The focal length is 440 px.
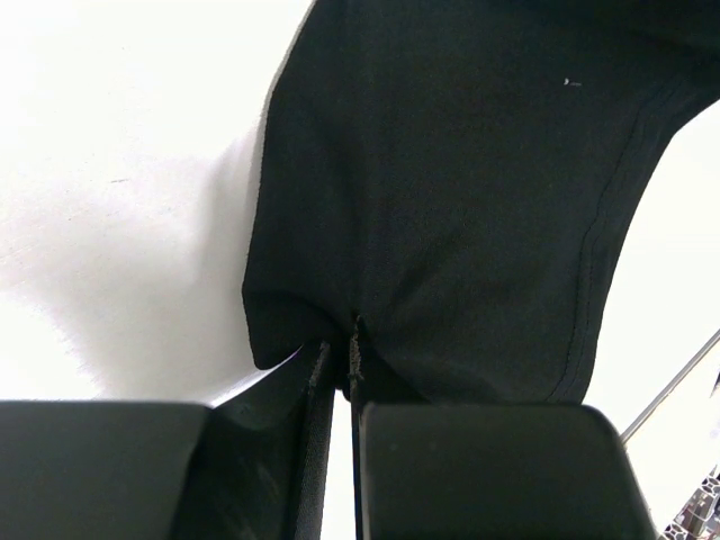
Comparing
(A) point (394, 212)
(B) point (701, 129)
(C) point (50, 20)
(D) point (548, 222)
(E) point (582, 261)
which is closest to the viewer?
(C) point (50, 20)

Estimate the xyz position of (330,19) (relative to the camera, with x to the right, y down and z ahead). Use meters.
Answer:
(-0.007, -0.063, 0.108)

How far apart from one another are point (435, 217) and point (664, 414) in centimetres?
43.3

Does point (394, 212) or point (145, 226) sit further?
point (394, 212)

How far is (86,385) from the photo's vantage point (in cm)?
11.1

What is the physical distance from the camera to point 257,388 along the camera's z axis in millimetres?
88

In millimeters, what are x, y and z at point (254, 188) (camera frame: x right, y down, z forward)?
(-28, -23, 116)

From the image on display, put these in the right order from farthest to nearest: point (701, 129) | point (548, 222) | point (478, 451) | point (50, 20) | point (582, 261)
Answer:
point (701, 129), point (582, 261), point (548, 222), point (50, 20), point (478, 451)

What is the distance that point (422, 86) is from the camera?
0.130 meters

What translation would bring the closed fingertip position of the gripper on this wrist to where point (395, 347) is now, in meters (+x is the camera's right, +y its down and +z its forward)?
(0.019, 0.010, 0.010)

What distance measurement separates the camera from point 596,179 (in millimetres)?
191

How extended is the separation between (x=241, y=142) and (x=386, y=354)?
0.089 metres

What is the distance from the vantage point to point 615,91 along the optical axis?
0.178 m

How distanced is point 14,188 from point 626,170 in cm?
22.4

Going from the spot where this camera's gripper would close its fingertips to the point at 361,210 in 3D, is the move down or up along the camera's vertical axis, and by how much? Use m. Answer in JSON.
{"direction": "up", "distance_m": 0.036}

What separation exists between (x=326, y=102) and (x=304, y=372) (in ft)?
0.226

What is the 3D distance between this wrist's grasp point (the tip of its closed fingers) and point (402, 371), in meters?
0.034

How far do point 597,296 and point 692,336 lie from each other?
264 millimetres

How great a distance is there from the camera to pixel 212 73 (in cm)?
10.0

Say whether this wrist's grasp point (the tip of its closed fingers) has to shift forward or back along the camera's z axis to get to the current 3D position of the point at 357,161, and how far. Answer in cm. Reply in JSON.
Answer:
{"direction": "back", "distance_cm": 2.3}

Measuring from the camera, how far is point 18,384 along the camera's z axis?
102 mm

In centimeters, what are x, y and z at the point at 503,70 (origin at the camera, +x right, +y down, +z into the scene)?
(4.7, -6.7, 14.4)

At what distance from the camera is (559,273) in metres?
0.197

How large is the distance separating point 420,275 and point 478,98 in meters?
0.061

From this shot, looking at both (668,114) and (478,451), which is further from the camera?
(668,114)

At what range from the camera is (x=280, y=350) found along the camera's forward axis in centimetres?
13.6

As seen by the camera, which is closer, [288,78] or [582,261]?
[288,78]
